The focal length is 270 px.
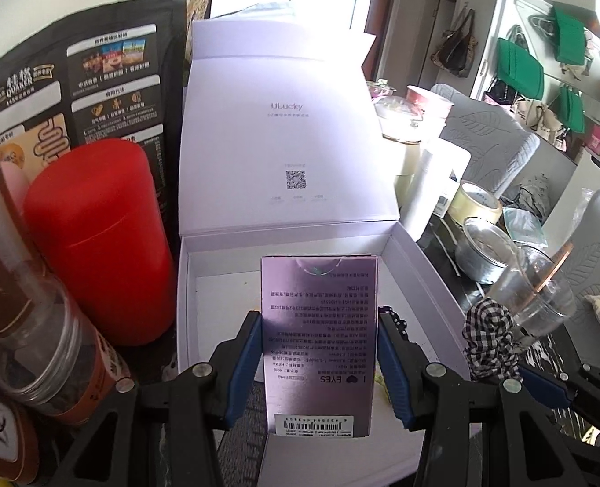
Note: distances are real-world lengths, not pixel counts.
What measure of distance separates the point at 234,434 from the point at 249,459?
19mm

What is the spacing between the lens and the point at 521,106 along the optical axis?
1269mm

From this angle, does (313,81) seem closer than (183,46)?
No

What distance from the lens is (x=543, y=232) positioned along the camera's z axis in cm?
122.4

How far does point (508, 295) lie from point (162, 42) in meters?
0.382

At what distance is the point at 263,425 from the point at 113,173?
17.4 centimetres

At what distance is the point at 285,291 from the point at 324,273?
0.060 ft

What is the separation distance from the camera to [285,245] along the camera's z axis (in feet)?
0.859

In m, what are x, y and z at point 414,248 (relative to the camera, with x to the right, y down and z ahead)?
(0.116, 0.005, 0.256)

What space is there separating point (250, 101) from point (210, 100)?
0.044 meters

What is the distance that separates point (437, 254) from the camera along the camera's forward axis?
339mm

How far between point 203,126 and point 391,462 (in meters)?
0.345

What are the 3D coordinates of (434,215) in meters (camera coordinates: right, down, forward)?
(0.224, -0.048, 0.411)

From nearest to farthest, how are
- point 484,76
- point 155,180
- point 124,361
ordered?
point 124,361 → point 155,180 → point 484,76

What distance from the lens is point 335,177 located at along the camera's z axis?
265mm

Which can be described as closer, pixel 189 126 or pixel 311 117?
pixel 189 126

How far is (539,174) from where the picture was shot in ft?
4.651

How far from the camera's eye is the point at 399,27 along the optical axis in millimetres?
2349

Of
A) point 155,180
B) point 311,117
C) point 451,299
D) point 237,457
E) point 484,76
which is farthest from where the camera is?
point 484,76

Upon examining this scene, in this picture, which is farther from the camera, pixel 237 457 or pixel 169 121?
pixel 169 121

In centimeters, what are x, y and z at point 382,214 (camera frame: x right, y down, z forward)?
(8.6, -3.0, 27.3)

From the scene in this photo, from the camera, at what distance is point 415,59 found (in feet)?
7.484

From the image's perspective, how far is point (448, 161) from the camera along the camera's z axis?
0.269 metres
